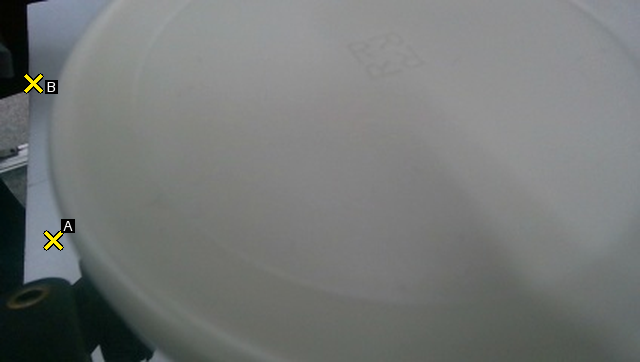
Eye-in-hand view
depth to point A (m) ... 0.20
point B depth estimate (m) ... 0.27
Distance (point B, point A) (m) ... 0.16
